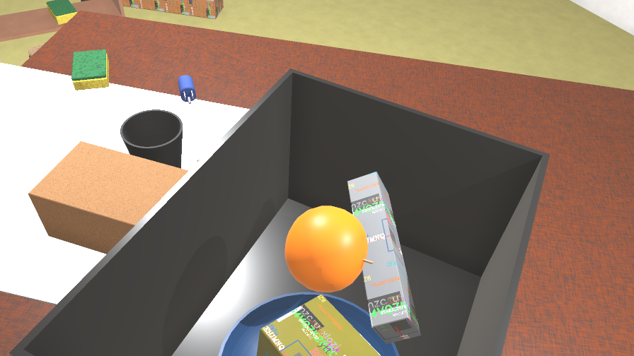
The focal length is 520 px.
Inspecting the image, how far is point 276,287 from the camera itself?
0.647 meters

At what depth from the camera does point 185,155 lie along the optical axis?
0.809 metres

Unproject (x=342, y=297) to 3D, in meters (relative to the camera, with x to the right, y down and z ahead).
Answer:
(0.031, 0.149, 0.643)

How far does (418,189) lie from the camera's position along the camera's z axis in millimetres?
629

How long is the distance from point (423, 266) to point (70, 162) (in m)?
0.480

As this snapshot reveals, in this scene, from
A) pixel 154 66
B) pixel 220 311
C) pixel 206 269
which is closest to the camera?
pixel 206 269

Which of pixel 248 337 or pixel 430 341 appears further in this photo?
pixel 430 341

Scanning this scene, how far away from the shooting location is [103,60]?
36.73 inches

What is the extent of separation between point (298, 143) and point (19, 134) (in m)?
0.473

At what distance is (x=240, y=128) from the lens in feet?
1.738

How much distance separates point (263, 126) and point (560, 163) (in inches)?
21.27

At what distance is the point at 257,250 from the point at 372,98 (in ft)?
0.843

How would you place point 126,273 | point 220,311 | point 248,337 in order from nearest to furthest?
point 126,273 < point 248,337 < point 220,311

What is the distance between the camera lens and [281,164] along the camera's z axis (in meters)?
0.679

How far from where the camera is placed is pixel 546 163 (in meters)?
0.516

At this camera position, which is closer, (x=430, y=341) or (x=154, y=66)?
(x=430, y=341)

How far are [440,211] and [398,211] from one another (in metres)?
0.057

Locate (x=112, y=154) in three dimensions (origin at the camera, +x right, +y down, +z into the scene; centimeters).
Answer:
(-27.0, -3.1, 68.1)

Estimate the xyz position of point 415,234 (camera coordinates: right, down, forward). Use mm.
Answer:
(131, 75, 682)

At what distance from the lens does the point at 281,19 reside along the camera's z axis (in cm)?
244.7

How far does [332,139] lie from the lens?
64.1 centimetres

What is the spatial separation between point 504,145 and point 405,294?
18.9 centimetres

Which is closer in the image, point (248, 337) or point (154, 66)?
point (248, 337)
